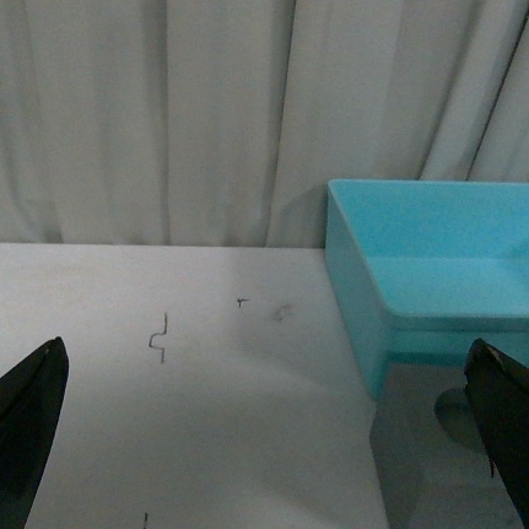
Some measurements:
the gray cube at pixel (437, 482) offset above or below gripper aim (wrist camera) = down by 0.190 m
the gray cube at pixel (437, 482) side-to-side offset = right by 0.121 m
the gray cube at pixel (437, 482) depth estimate = 0.278 m
